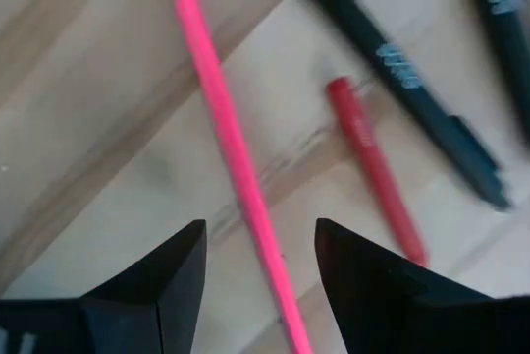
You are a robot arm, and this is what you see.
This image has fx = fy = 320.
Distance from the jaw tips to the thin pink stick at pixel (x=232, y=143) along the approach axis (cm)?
1.9 cm
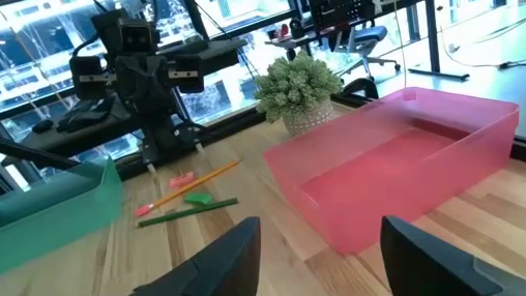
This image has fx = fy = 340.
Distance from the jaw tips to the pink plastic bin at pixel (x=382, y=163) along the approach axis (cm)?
34.9 cm
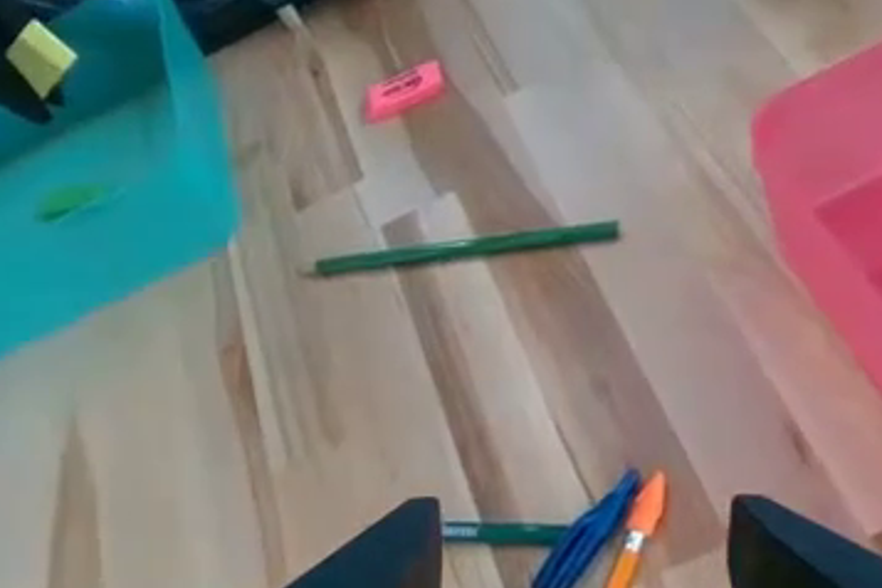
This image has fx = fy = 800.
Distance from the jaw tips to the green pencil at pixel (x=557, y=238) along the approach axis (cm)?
29.1 cm
